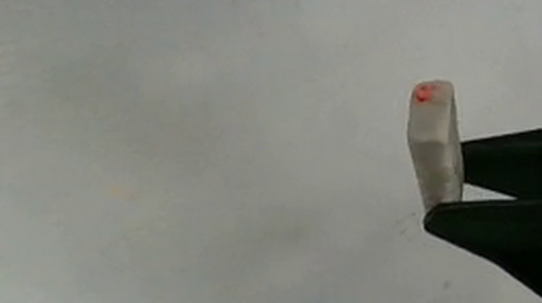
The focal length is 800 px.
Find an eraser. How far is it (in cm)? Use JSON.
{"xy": [437, 147], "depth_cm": 23.6}
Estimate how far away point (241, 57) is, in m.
0.376
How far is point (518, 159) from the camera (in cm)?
27.4
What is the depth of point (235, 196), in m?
0.369
